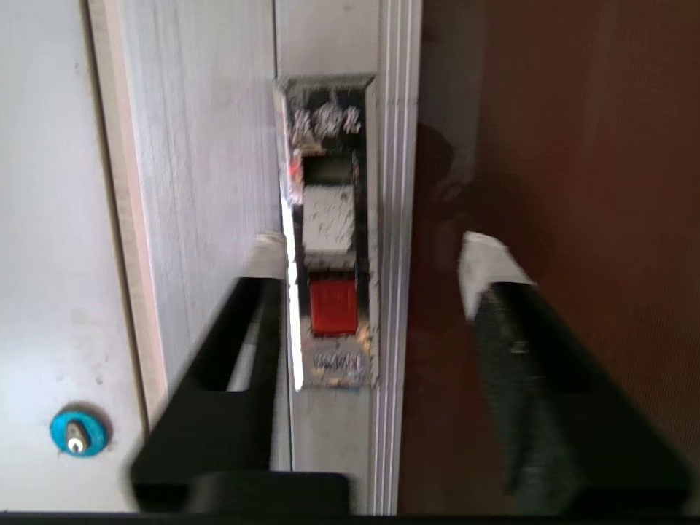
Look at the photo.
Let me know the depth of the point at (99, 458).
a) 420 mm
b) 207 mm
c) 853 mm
a
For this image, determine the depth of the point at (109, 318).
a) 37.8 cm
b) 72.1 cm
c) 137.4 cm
a
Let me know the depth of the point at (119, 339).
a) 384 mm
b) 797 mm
a
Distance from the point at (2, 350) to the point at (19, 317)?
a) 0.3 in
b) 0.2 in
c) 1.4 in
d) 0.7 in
c
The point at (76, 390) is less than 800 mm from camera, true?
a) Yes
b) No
a
